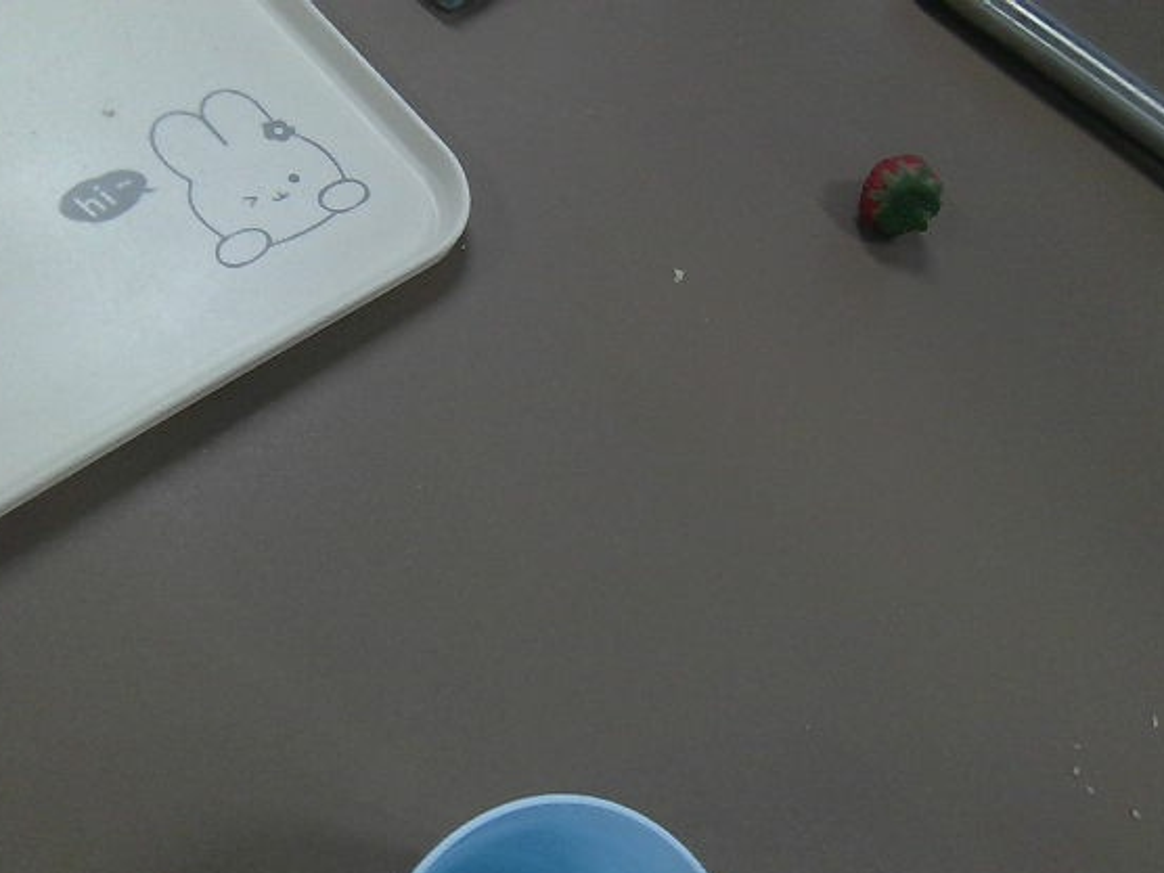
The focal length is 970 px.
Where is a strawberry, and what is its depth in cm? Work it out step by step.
Pixel: (899, 193)
Endpoints: (861, 195), (941, 195)
Size in pixels = 941 - 861 = 80 px
Real size ~ 3.1 cm
Depth = focal length * real size / size in pixels = 970 * 3.1 / 80 = 37.6 cm
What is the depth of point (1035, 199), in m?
0.451
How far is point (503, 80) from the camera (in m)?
0.382
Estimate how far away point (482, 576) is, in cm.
29.8
